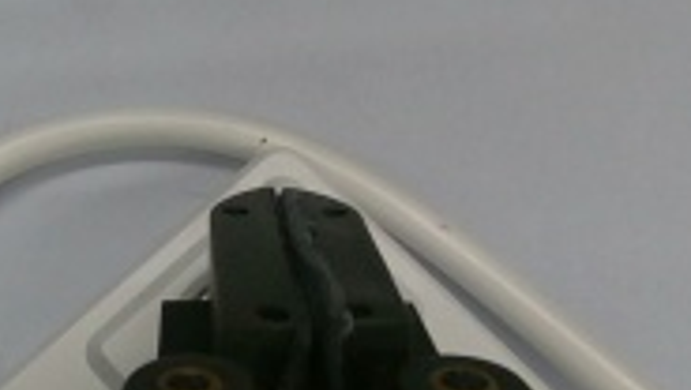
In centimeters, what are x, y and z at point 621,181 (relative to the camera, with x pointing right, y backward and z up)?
(4.8, -15.5, 0.2)

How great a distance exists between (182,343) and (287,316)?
12mm

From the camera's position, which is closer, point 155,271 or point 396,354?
point 396,354

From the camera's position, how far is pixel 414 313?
3.36 inches

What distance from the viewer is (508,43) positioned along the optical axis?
0.531 ft

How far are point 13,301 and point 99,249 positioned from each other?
17 millimetres

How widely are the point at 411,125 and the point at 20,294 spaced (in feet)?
0.247

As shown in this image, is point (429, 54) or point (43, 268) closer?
point (43, 268)

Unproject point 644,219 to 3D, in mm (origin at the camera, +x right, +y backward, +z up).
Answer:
(52, -153, -5)

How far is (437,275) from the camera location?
0.138m

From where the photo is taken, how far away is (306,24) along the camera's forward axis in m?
0.157

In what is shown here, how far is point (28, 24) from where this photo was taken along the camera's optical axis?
0.487ft

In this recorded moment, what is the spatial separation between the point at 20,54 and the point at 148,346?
0.071m

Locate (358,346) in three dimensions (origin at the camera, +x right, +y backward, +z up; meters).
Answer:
(0.001, -0.077, -0.014)

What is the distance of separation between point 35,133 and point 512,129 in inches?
3.34

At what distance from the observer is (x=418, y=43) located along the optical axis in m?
0.159

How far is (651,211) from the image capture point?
0.153 m

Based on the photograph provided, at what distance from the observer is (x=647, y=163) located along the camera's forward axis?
6.17 inches

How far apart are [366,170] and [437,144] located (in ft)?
0.059

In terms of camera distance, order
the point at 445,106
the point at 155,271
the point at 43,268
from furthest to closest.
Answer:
1. the point at 445,106
2. the point at 43,268
3. the point at 155,271

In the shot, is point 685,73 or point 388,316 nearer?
point 388,316

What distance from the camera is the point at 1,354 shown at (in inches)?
4.92

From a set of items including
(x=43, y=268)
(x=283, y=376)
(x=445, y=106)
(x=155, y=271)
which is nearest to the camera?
(x=283, y=376)
